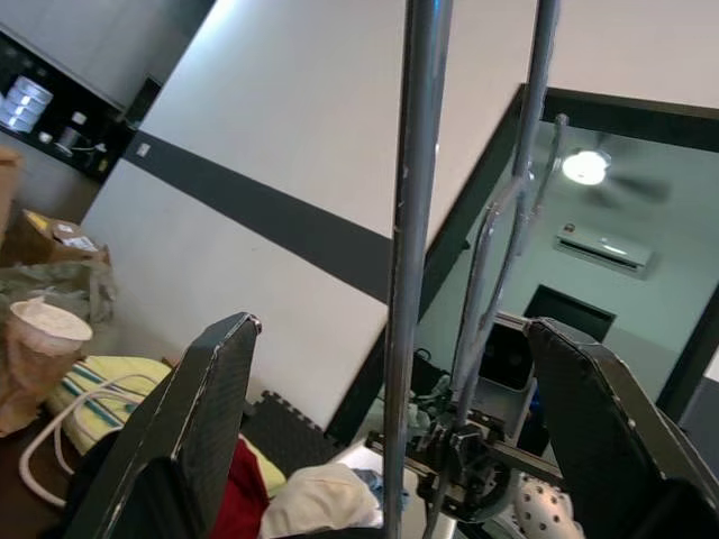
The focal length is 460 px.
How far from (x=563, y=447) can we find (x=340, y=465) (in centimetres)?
59.5

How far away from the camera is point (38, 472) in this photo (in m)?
0.536

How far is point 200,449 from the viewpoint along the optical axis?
0.073 meters

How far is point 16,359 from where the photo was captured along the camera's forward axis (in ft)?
1.817

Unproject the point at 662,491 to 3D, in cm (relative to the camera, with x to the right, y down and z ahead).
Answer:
(4.2, 3.2, 6.4)

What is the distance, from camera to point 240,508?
532 millimetres

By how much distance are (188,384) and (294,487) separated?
545 mm

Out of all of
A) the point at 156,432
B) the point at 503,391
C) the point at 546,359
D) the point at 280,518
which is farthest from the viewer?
the point at 280,518

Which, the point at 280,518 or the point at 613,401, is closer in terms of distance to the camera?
the point at 613,401

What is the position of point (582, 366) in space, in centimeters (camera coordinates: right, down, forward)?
(4.1, 1.9, 8.5)

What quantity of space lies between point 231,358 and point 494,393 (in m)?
0.251

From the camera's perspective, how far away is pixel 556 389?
9.5cm

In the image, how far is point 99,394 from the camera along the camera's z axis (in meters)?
0.703

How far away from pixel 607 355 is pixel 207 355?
7.4 centimetres

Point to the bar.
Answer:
[409, 270]

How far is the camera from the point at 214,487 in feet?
0.257

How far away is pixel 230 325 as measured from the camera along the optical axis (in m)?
0.097

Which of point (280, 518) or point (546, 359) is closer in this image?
point (546, 359)
